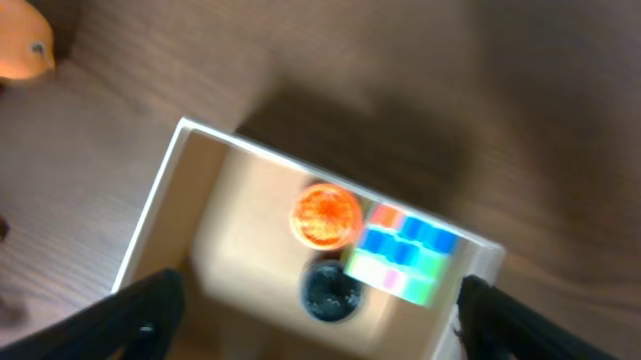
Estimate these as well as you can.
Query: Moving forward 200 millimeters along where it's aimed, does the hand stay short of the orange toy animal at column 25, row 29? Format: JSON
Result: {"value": false}
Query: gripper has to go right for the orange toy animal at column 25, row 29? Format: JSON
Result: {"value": false}
